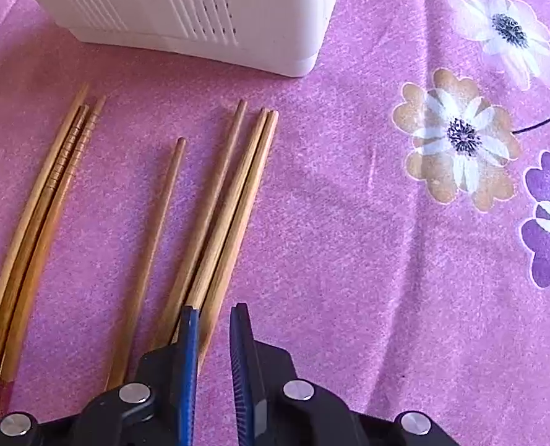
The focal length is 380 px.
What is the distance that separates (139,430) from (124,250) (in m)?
0.09

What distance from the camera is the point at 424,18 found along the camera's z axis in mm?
164

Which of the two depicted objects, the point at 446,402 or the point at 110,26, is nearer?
the point at 446,402

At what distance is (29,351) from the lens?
0.14 meters

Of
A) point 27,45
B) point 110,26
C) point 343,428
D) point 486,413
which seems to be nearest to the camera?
point 343,428

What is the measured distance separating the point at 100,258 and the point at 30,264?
0.04m

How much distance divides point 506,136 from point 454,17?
0.07m

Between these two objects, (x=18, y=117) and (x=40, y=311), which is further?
(x=18, y=117)

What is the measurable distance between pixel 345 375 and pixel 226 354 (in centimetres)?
4.6

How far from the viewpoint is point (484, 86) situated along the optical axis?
6.09 inches

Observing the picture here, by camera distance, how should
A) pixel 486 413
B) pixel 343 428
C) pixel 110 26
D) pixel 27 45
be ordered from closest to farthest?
pixel 343 428 → pixel 486 413 → pixel 110 26 → pixel 27 45

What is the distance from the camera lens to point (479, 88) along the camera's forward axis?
0.507 ft

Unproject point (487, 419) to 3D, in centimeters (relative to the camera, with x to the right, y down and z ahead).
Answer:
(9.1, 7.8, 12.4)

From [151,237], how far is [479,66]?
0.17 m

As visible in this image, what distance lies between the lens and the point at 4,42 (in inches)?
7.12

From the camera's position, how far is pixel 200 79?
0.531ft

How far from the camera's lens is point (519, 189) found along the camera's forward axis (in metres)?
0.14

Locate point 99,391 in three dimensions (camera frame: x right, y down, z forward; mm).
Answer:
(-70, 71, 134)

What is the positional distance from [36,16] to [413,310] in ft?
0.88

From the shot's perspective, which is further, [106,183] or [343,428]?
[106,183]

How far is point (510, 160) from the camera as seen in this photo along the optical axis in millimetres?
146

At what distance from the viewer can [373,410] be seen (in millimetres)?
129

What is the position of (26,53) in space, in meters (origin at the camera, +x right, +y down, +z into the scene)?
(-0.144, -0.105, 0.176)
